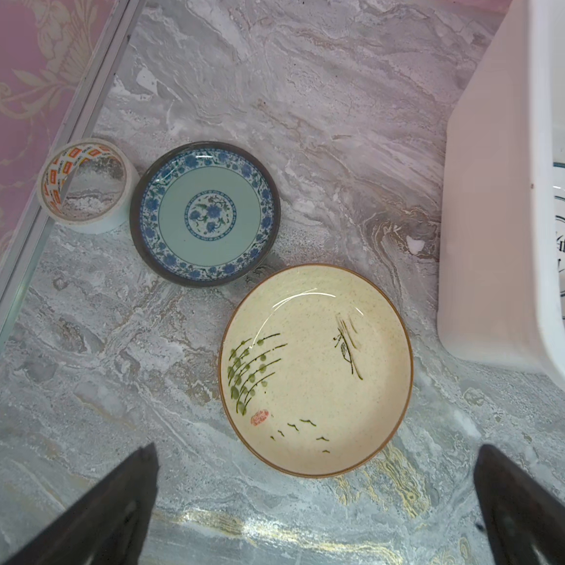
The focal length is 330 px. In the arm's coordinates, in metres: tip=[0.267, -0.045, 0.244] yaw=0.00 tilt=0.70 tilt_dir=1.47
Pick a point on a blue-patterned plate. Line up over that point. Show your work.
Blue-patterned plate: pixel (205, 213)
Where the gripper would land: (293, 392)
Offset right in the image ≈ -0.095 m
Offset up in the image ≈ 0.172 m
Image right, in the arm's axes = (cos(yaw), sin(yaw)) = (cos(0.00), sin(0.00)) = (1.000, 0.000)
Image up, in the arm's axes = (-sin(yaw), cos(yaw)) = (0.000, 1.000)
Move = offset right × image right + offset up × image up = -0.095 × (1.000, 0.000) + 0.172 × (0.000, 1.000) = (-0.095, 0.172) m
Target = tip + move = (0.267, -0.045) + (-0.095, 0.172) = (0.172, 0.127) m
Distance to move = √((-0.095)² + 0.172²) = 0.196 m
Lined up before moving (within 0.02 m)? 0.196 ≥ 0.02, so no
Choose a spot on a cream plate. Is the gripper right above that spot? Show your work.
Cream plate: pixel (316, 368)
Where the gripper would land: (293, 392)
Offset right in the image ≈ 0.022 m
Offset up in the image ≈ 0.020 m
Image right, in the arm's axes = (cos(yaw), sin(yaw)) = (cos(0.00), sin(0.00)) = (1.000, 0.000)
Image up, in the arm's axes = (-sin(yaw), cos(yaw)) = (0.000, 1.000)
Move = offset right × image right + offset up × image up = 0.022 × (1.000, 0.000) + 0.020 × (0.000, 1.000) = (0.022, 0.020) m
Target = tip + move = (0.267, -0.045) + (0.022, 0.020) = (0.289, -0.025) m
Distance to move = √(0.022² + 0.020²) = 0.030 m
Lined up (within 0.02 m)? 0.030 ≥ 0.02, so no
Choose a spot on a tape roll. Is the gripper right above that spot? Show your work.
Tape roll: pixel (86, 186)
Where the gripper would land: (293, 392)
Offset right in the image ≈ -0.223 m
Offset up in the image ≈ 0.200 m
Image right, in the arm's axes = (cos(yaw), sin(yaw)) = (cos(0.00), sin(0.00)) = (1.000, 0.000)
Image up, in the arm's axes = (-sin(yaw), cos(yaw)) = (0.000, 1.000)
Move = offset right × image right + offset up × image up = -0.223 × (1.000, 0.000) + 0.200 × (0.000, 1.000) = (-0.223, 0.200) m
Target = tip + move = (0.267, -0.045) + (-0.223, 0.200) = (0.044, 0.155) m
Distance to move = √((-0.223)² + 0.200²) = 0.300 m
Lined up (within 0.02 m)? 0.300 ≥ 0.02, so no
